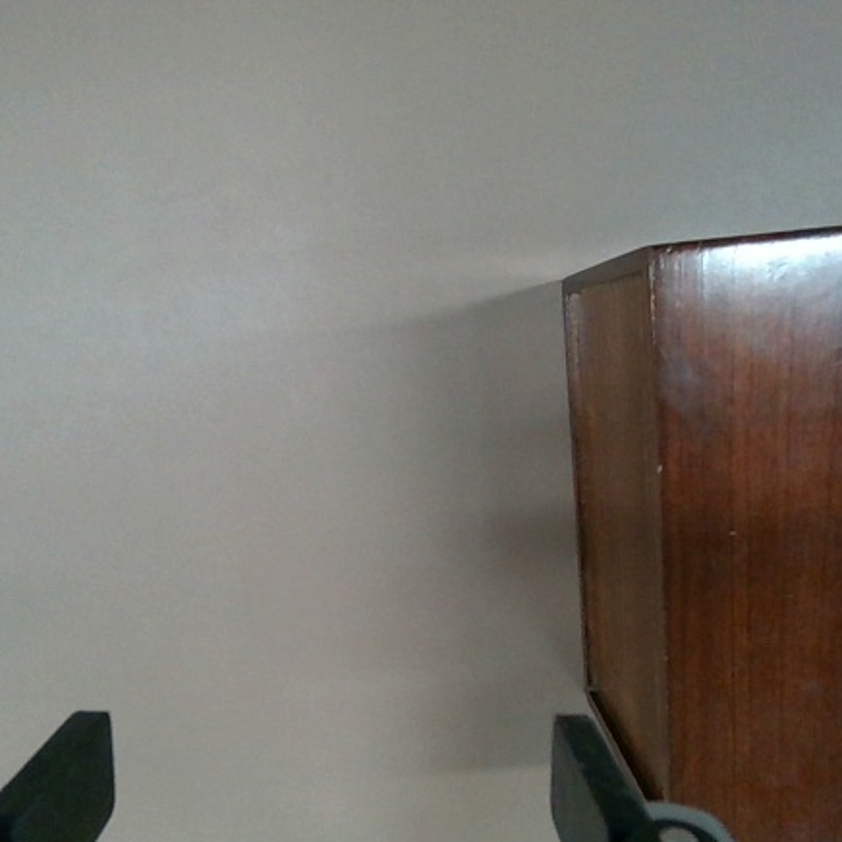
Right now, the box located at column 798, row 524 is 323 millimeters from the gripper tips.
